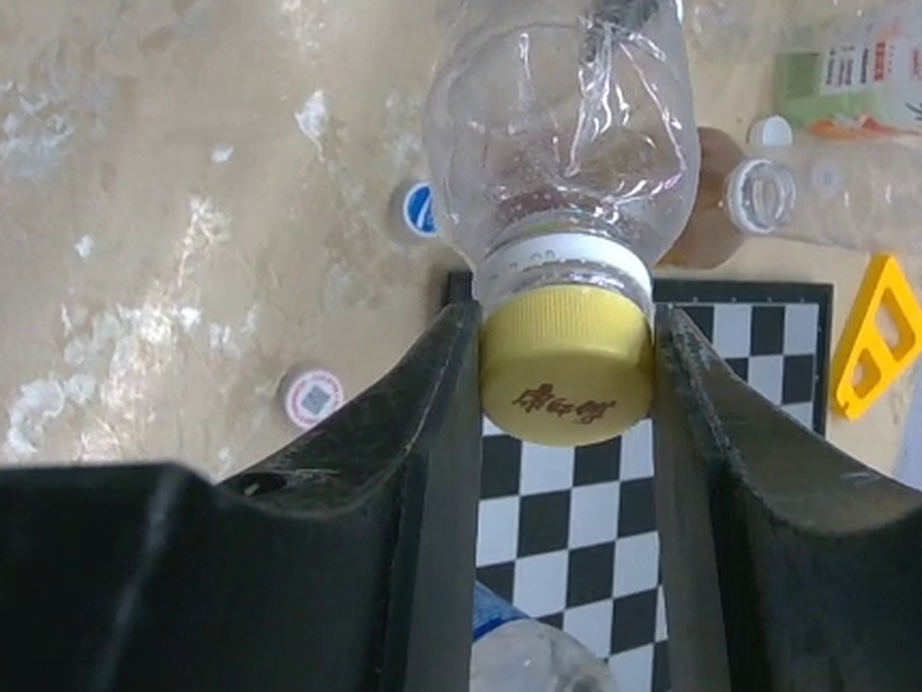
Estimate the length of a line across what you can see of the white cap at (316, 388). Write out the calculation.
Physical span: about 2.8 cm
Endpoints: (285, 409), (335, 376)
Span in pixels = sqrt((335 - 285)^2 + (409 - 376)^2) = 60 px
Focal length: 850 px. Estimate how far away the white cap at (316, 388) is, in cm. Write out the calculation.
Depth = focal length * physical span / span in pixels = 850 * 2.8 / 60 = 39.7 cm
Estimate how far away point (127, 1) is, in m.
0.367
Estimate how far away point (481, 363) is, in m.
0.130
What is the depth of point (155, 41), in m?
0.375
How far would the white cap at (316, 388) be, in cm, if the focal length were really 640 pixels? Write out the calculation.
Depth = focal length * physical span / span in pixels = 640 * 2.8 / 60 = 29.9 cm
